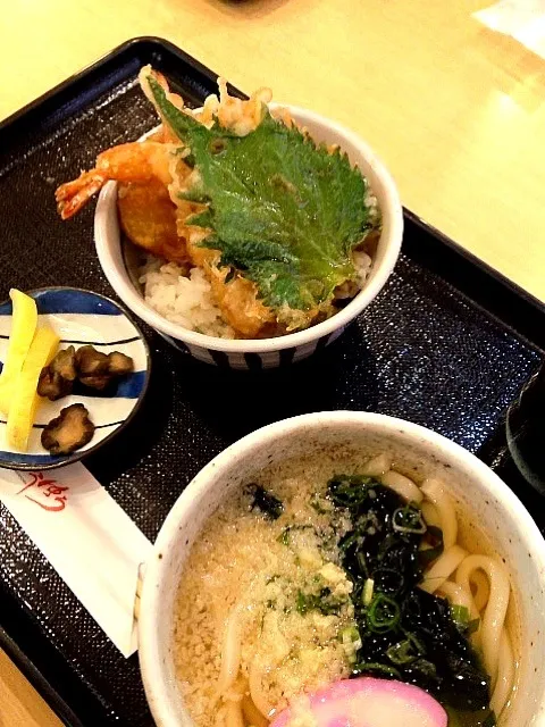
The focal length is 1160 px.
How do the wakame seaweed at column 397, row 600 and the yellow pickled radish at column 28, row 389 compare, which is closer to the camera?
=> Of the wakame seaweed at column 397, row 600 and the yellow pickled radish at column 28, row 389, the camera is closer to the wakame seaweed.
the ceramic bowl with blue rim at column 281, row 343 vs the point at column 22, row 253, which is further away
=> Comparing how far the ceramic bowl with blue rim at column 281, row 343 and the point at column 22, row 253 are from the camera, the farther is the point at column 22, row 253.
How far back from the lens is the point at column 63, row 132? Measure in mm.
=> The picture puts the point at column 63, row 132 at a depth of 615 millimeters.
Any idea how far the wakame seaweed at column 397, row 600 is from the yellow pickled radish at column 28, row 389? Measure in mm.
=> As the crow flies, the wakame seaweed at column 397, row 600 to the yellow pickled radish at column 28, row 389 is 191 millimeters.
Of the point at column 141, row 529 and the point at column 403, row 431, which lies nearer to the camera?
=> The point at column 141, row 529 and the point at column 403, row 431 differ in depth, and the closer of them is the point at column 403, row 431.
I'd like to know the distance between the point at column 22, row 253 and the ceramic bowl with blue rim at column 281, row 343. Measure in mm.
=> From the point at column 22, row 253 to the ceramic bowl with blue rim at column 281, row 343 it is 170 millimeters.
